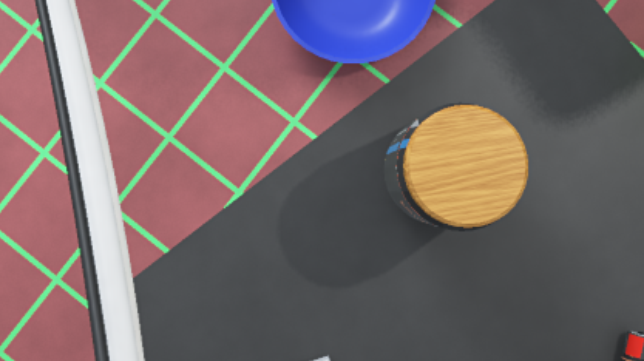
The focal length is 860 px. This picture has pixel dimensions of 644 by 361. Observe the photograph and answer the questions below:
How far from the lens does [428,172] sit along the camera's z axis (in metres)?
0.459

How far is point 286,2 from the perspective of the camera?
1.833 ft

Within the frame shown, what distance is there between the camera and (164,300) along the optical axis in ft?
1.879

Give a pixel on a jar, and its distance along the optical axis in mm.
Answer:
(457, 167), 459 mm

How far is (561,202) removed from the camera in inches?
22.66

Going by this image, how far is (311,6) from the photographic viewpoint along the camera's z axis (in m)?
0.571

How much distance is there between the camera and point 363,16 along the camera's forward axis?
1.876ft
